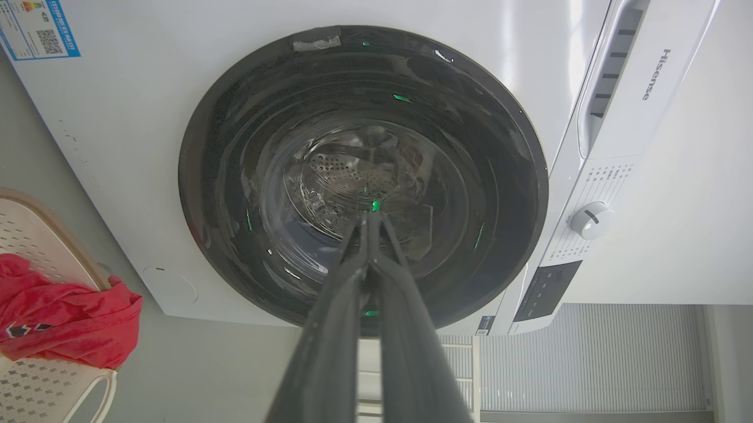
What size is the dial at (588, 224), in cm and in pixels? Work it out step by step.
Actual size ≈ 5.9 cm
Edge pixels: (580, 236), (605, 205)
Size in pixels = √((605 − 580)² + (236 − 205)²) = 40 px
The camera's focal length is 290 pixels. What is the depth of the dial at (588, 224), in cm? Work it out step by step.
Depth = focal length × actual size / size in pixels = 290 × 5.9 / 40 = 42.8 cm
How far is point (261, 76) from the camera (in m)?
0.312
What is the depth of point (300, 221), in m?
0.476
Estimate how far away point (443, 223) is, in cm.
43.9
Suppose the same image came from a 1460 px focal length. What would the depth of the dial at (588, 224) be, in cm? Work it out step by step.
Depth = focal length × actual size / size in pixels = 1460 × 5.9 / 40 = 215.3 cm
